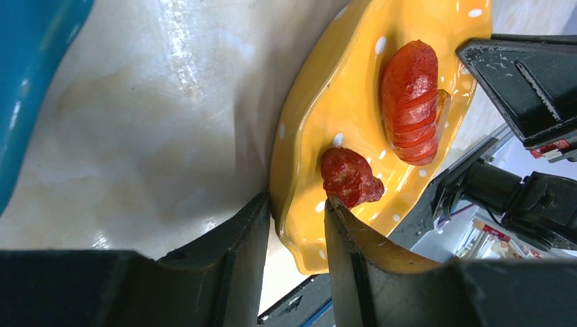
<question>Given the location of the yellow plate at (331, 110), what camera-frame translation (left/right, up/down, forward/back) would bring the red sausage at (409, 92) to it? Give it in millimeters.</question>
<answer>39 left, 9 down and 1 back</answer>
<question>Does the red sausage measure under 10 mm across? Answer yes or no.</question>
<answer>no</answer>
